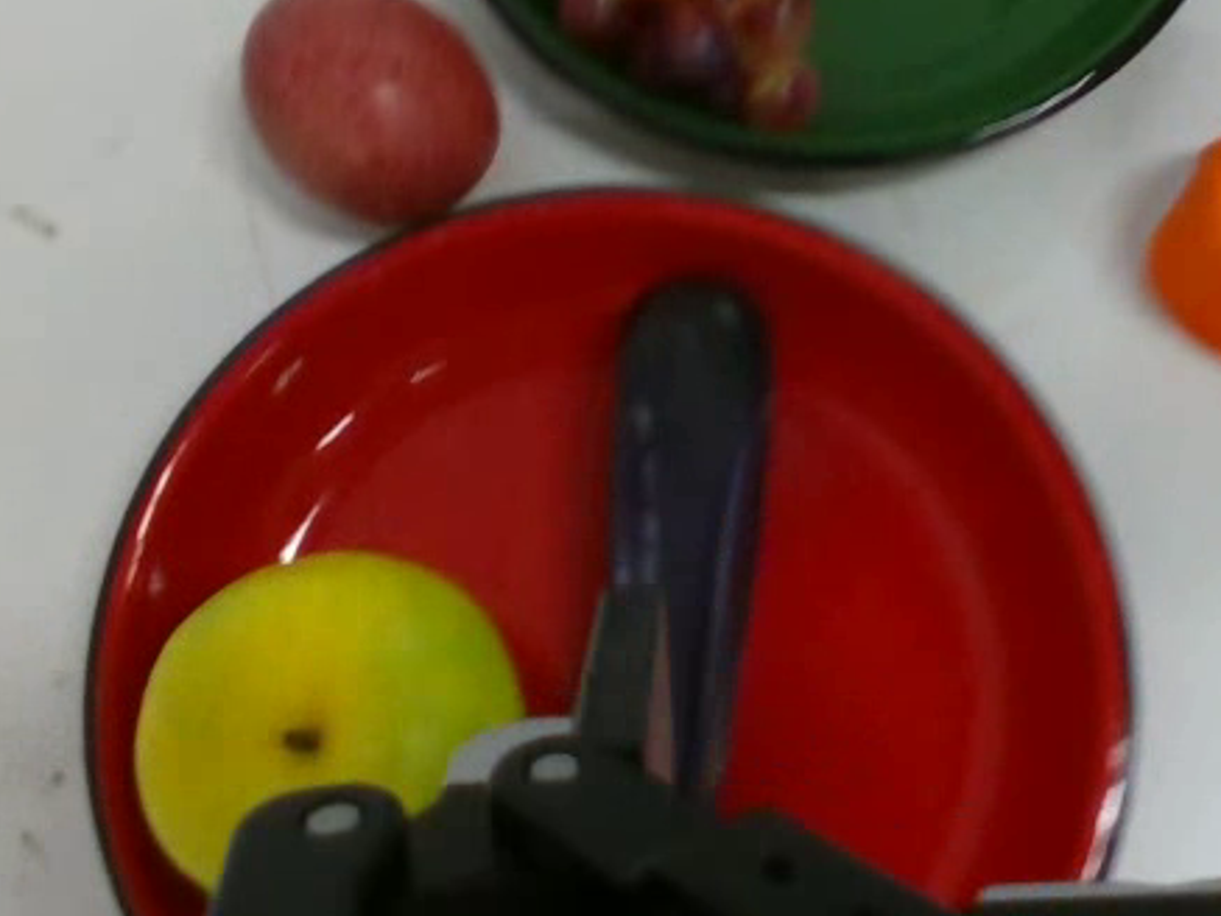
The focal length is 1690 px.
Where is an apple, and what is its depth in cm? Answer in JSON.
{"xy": [328, 707], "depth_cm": 35.6}
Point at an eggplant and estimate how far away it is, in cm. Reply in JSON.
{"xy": [685, 484], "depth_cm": 39.5}
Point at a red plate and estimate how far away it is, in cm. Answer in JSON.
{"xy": [984, 596], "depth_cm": 41.5}
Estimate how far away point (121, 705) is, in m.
0.39
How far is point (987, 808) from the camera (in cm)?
40.6
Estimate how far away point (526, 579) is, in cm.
42.5
